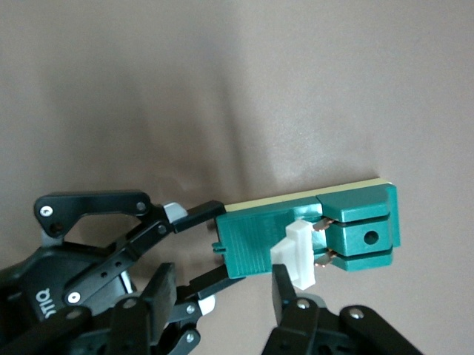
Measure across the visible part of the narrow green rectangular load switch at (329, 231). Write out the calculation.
Actual span: about 12.3 cm
Endpoints: (215, 251), (398, 219)
Apparent span = sqrt((398 - 215)^2 + (251 - 219)^2) = 186 px
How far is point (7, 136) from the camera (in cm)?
20.3
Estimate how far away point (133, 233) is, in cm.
17.8
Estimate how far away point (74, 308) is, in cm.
10.8
